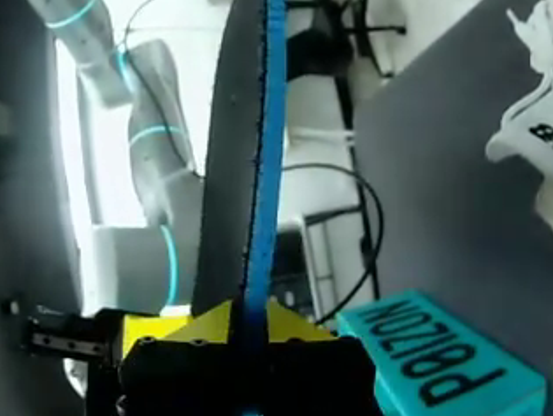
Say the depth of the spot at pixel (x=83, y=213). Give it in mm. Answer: 2852 millimetres
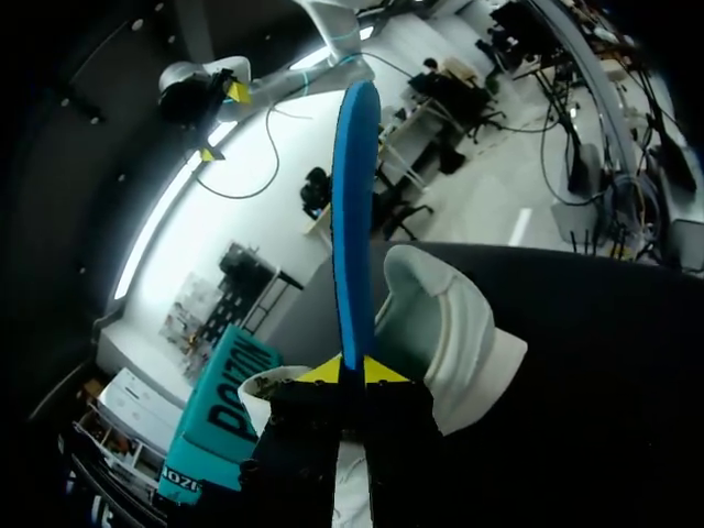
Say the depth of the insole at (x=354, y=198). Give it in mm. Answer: 93 millimetres
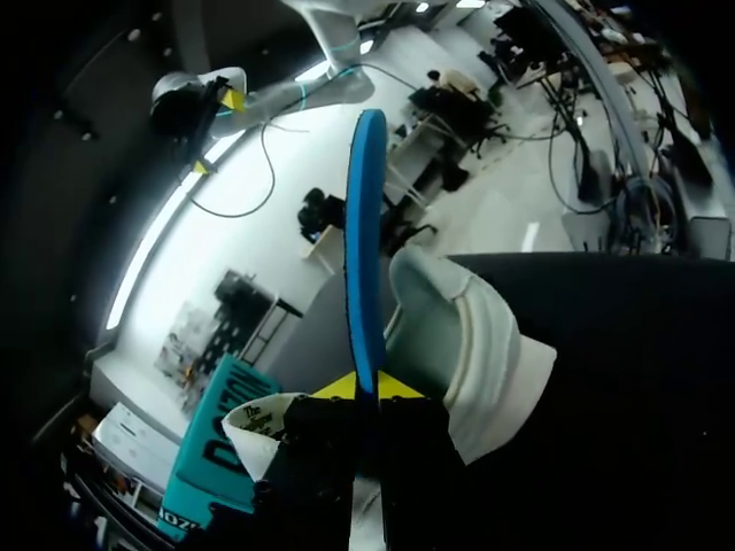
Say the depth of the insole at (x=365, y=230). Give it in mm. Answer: 90 millimetres
